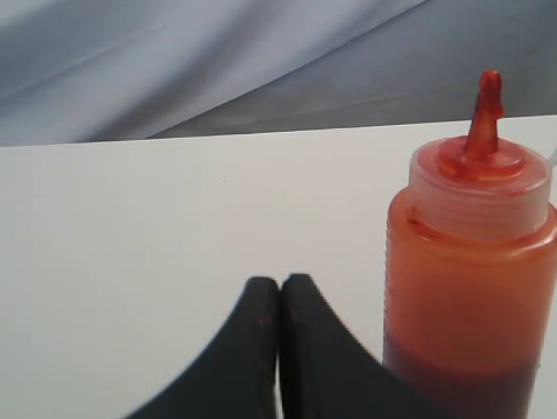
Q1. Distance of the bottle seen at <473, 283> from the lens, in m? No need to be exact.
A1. 0.21 m

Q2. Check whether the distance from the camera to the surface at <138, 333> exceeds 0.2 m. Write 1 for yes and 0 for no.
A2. 1

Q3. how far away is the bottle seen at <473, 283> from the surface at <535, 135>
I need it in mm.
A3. 448 mm

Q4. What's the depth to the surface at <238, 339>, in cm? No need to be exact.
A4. 9 cm

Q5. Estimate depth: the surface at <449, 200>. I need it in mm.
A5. 210 mm

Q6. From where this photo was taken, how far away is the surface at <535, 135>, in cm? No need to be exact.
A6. 60 cm

